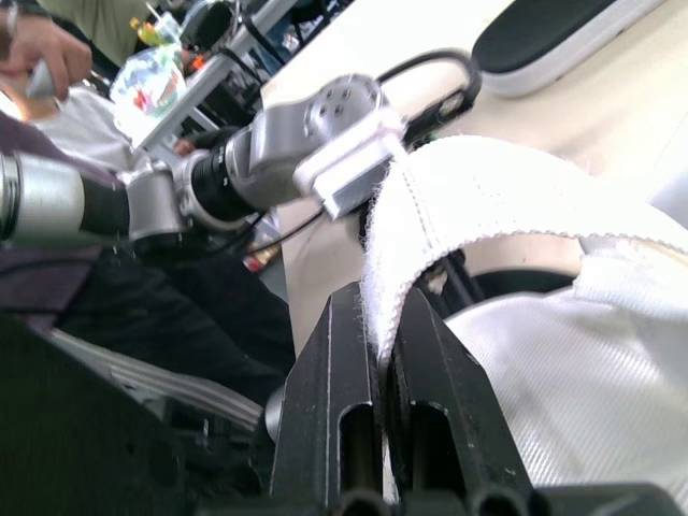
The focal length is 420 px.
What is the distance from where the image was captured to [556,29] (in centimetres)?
27.8

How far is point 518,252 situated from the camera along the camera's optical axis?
0.237 meters

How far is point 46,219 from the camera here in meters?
0.269

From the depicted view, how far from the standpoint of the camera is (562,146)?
0.264 metres

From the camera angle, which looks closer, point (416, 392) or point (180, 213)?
point (416, 392)

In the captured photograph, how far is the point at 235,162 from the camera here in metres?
0.280

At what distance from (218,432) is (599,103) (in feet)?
1.964

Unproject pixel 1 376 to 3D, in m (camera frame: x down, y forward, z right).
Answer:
(0.057, 0.200, -0.167)

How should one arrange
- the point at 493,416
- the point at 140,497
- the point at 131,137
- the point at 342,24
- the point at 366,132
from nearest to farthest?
the point at 493,416 < the point at 366,132 < the point at 140,497 < the point at 342,24 < the point at 131,137

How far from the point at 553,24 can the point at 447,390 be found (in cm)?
30.9

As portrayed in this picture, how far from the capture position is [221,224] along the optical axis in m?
0.326

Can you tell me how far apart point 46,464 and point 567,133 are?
1.130 ft

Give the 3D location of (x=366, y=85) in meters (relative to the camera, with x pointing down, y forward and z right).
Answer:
(-0.104, 0.250, 0.012)

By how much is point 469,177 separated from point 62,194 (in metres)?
0.295

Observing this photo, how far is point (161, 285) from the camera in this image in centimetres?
74.6

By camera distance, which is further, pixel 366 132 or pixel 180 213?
pixel 180 213

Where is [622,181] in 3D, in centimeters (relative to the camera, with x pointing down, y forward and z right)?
(-4.2, 22.7, 15.1)

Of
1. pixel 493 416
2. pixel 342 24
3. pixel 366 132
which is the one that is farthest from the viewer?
pixel 342 24

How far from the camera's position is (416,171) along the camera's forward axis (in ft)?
0.248

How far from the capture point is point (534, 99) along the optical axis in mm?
297

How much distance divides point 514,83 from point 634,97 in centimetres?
7.5

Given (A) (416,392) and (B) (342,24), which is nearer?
(A) (416,392)

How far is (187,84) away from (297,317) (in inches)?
43.15
